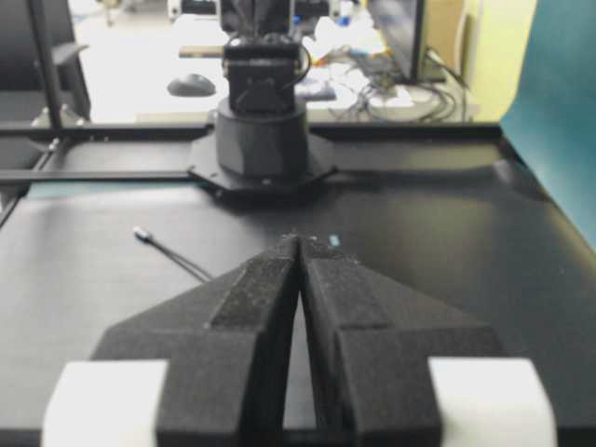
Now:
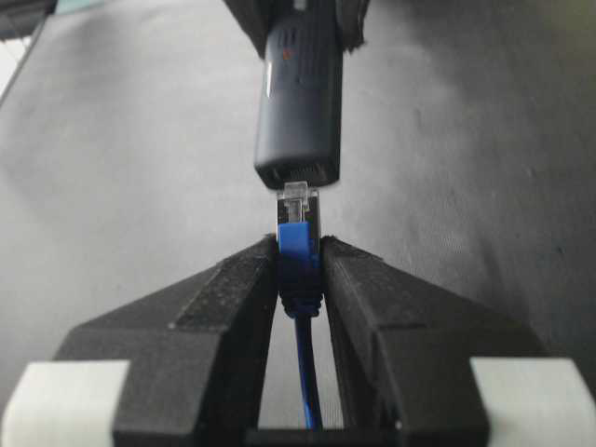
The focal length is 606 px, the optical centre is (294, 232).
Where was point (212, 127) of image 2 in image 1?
[131, 289]
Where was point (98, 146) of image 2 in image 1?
[52, 290]
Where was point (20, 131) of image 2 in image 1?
out of view
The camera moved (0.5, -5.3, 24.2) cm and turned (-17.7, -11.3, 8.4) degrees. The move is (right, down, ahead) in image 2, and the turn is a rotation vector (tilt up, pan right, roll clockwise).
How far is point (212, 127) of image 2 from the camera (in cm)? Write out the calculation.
Same point in image 1: (131, 289)
Lens distortion: small
With the camera's turn undone = (131, 289) rotated by (17.7, 11.3, -8.4) degrees = (249, 115)
Parallax in x = 249 - 212 = 37 px
Pixels from centre = 249 - 294 = -45 px
Depth = (focal length * move right - pixels from centre * move ahead) / parallax = (606 * 0.5 - (-45) * 24.2) / 37 = (303 - (-1089)) / 37 = 1392 / 37 = 37.6 cm
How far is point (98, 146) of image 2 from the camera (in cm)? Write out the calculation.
Same point in image 1: (52, 290)
Lens distortion: small
With the camera's turn undone = (52, 290) rotated by (17.7, 11.3, -8.4) degrees = (178, 128)
Parallax in x = 178 - 98 = 80 px
Pixels from centre = 178 - 294 = -116 px
Depth = (focal length * move right - pixels from centre * move ahead) / parallax = (606 * 0.5 - (-116) * 24.2) / 80 = (303 - (-2807.2)) / 80 = 3110.2 / 80 = 38.9 cm
